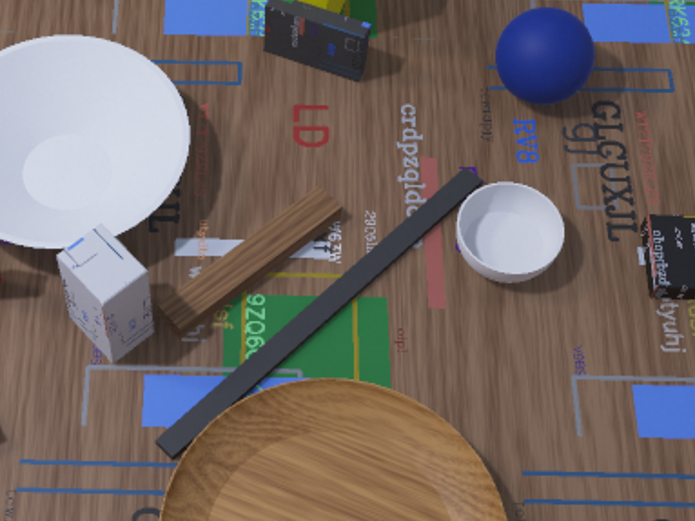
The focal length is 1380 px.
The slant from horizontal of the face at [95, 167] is 0 deg.
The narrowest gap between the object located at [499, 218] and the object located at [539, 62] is 6.7 centimetres.
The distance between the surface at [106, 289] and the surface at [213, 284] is 9.4 centimetres.
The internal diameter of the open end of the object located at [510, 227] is 6.2 centimetres.
